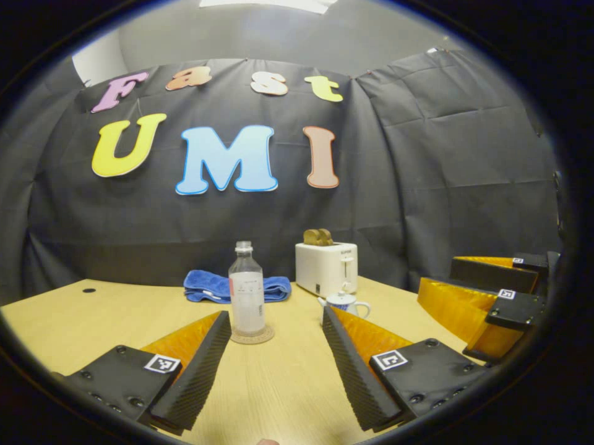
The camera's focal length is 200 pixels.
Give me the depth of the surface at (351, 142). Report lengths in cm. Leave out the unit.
79.9

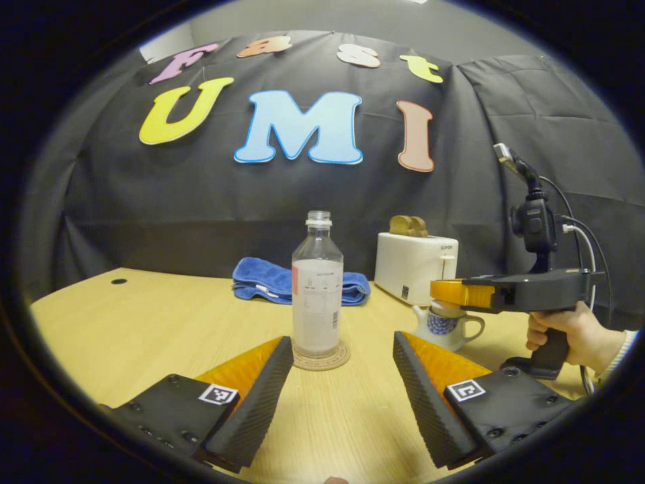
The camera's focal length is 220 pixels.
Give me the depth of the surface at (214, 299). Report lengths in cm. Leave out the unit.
43.7

